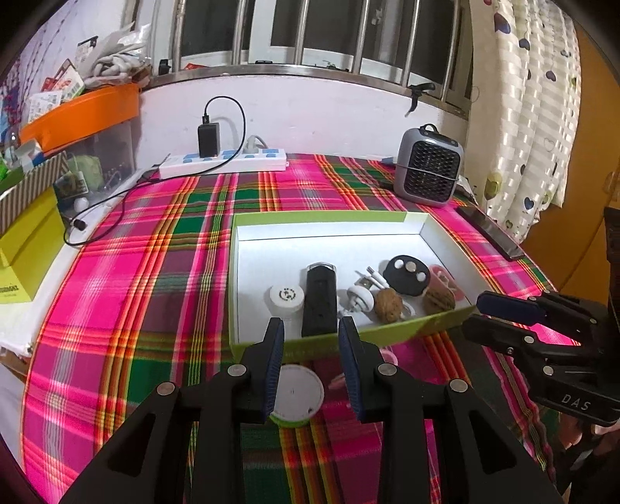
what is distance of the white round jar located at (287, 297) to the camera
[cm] 18.1 centimetres
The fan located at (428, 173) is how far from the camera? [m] 0.348 metres
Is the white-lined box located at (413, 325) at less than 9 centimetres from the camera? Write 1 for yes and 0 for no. 0
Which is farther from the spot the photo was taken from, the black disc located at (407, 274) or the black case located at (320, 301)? the black disc
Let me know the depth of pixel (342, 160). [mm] 532 millimetres
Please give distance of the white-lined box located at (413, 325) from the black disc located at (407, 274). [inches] 2.8 inches
